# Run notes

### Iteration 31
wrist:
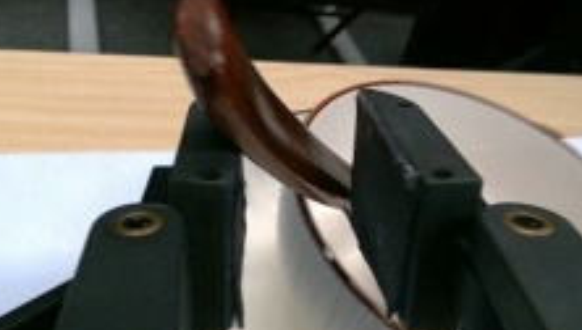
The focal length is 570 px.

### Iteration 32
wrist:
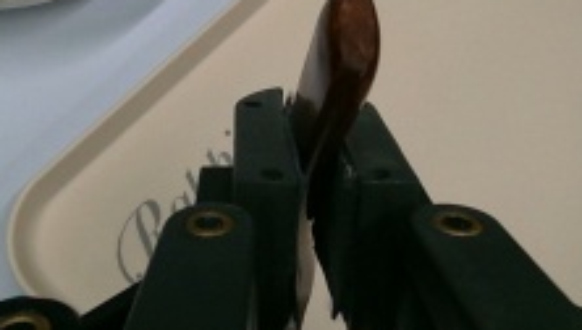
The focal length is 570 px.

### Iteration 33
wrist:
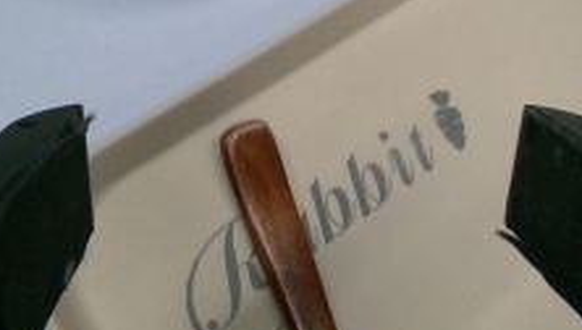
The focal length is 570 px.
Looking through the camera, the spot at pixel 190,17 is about 19 centimeters away.
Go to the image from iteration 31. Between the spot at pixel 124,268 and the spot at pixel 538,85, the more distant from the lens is the spot at pixel 538,85.
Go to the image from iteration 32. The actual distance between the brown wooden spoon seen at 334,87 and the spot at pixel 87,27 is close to 22 centimeters.
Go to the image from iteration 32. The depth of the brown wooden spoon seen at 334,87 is 8 centimeters.
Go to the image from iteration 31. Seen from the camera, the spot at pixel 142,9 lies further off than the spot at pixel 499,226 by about 148 centimeters.
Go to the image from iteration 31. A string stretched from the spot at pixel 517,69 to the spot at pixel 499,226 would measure 144 centimeters.
